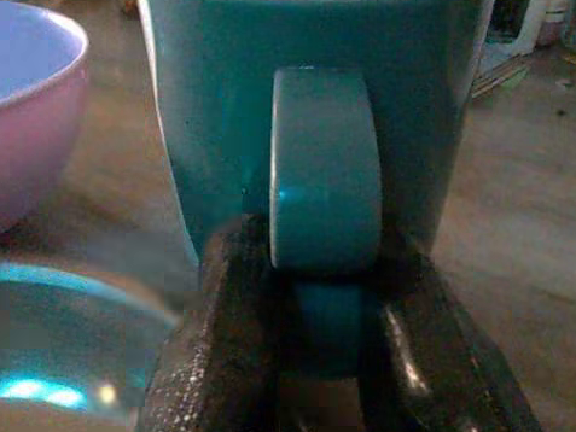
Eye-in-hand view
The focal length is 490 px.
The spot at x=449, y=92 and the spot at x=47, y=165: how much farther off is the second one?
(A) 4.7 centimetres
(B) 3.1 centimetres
(A) 4.7 centimetres
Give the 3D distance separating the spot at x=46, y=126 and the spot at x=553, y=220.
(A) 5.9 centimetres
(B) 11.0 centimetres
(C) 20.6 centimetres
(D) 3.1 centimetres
(C) 20.6 centimetres
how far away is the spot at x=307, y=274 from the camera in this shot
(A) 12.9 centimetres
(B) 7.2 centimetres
(B) 7.2 centimetres
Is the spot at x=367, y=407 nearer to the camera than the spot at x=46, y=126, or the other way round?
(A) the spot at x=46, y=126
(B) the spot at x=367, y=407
(B) the spot at x=367, y=407
